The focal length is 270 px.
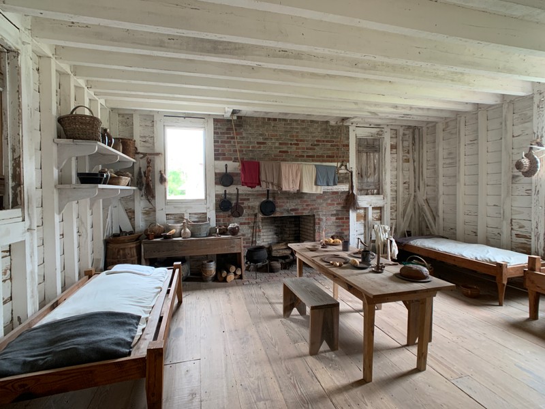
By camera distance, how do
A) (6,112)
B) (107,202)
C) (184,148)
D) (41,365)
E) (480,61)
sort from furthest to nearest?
(184,148)
(107,202)
(480,61)
(6,112)
(41,365)

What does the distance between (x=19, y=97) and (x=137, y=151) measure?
7.70 feet

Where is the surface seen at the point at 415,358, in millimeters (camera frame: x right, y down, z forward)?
(1246, 1341, 2328)

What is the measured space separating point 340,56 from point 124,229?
3.98 metres

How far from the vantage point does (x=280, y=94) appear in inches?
136

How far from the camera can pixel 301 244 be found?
3.65 meters

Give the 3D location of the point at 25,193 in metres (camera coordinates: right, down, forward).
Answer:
(-1.90, -0.09, 2.06)

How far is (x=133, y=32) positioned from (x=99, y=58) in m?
0.56

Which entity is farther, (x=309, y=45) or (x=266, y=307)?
(x=266, y=307)

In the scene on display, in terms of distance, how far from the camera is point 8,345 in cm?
165

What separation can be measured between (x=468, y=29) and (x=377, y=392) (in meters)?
2.94

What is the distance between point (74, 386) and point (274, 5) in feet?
8.57

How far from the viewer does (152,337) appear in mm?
1815

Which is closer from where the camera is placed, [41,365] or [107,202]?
[41,365]

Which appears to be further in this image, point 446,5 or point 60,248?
point 60,248

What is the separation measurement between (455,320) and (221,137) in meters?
4.19

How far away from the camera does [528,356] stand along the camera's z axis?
7.58ft

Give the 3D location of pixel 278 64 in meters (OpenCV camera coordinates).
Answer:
(0.06, -1.37, 2.62)

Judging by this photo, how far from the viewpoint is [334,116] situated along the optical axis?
4887 millimetres

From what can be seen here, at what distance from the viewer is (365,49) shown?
2.42 m

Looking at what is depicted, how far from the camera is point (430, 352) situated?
2.40 metres

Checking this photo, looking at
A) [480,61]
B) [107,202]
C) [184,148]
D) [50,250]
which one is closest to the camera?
[50,250]

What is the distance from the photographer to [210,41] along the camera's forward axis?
8.01 feet
